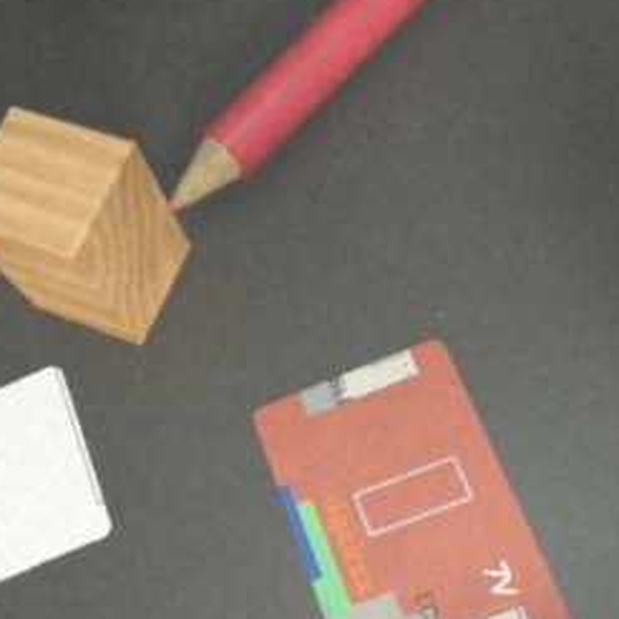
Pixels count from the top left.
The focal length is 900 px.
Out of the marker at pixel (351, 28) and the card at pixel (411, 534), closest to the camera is the card.
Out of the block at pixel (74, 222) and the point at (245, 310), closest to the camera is the block at pixel (74, 222).
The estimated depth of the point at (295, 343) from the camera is 25.0 centimeters.
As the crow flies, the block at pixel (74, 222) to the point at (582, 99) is 14.6 centimeters.
